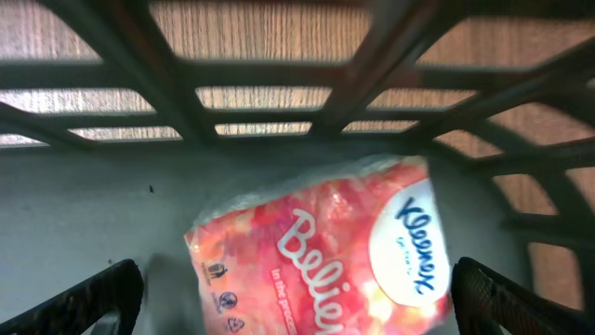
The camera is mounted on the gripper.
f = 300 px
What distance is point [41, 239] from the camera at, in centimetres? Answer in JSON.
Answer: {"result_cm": 10.0}
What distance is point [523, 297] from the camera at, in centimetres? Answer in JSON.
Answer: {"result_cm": 7.1}
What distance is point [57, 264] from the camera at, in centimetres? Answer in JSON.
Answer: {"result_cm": 10.0}
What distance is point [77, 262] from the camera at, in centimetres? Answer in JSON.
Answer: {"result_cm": 10.1}
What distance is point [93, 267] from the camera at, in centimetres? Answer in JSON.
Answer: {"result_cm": 10.2}
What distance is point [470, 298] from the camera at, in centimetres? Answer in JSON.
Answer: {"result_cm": 8.3}
